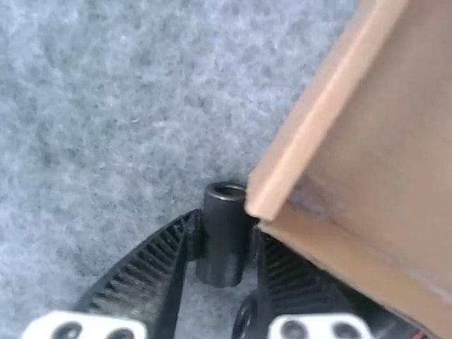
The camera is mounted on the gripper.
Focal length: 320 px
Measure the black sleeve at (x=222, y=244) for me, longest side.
I'd say 4.3 cm.
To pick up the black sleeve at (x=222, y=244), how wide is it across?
I'd say 2.0 cm.
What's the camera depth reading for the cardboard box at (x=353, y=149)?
I'd estimate 13.4 cm.
